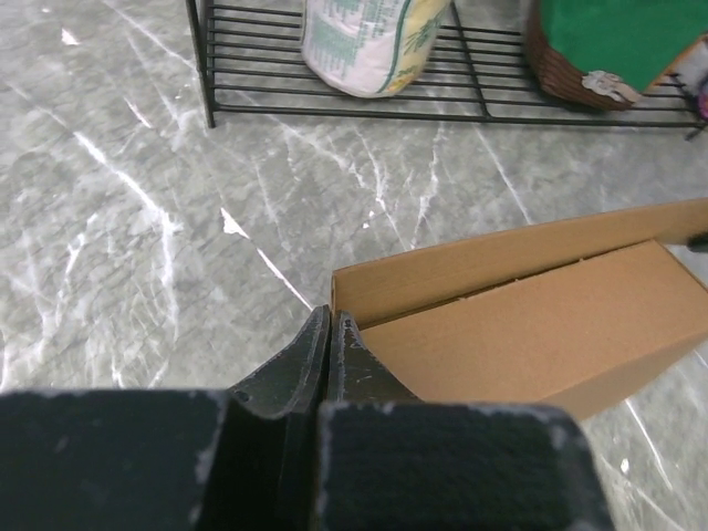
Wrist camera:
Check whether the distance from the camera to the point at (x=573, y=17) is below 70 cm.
Yes
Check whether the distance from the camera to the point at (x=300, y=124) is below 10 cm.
No
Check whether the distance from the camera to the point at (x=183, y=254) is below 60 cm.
Yes
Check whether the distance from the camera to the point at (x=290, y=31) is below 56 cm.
Yes
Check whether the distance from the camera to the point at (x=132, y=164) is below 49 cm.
Yes
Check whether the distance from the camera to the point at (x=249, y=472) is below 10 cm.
Yes
